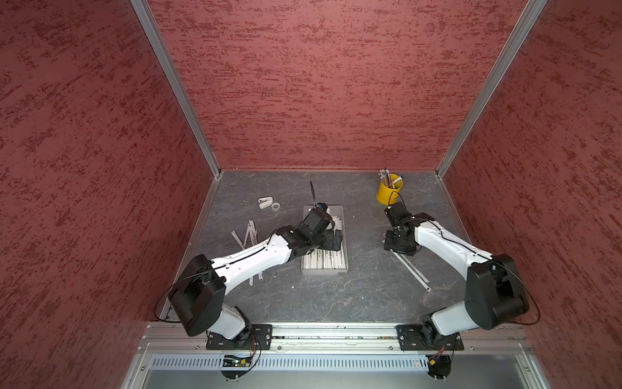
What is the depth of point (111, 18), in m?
0.637
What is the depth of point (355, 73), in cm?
87.4
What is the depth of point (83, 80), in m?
0.556
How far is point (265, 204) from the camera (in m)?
1.078
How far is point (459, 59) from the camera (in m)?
0.842
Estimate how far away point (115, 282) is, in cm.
65.1
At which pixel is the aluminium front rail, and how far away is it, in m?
(503, 336), 0.775 m
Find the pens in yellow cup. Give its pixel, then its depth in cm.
(384, 174), 97.7 cm
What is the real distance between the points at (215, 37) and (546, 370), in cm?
147.1
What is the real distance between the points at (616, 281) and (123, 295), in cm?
125.5
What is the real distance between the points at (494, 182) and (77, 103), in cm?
130.0
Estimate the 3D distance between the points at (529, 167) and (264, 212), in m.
0.989
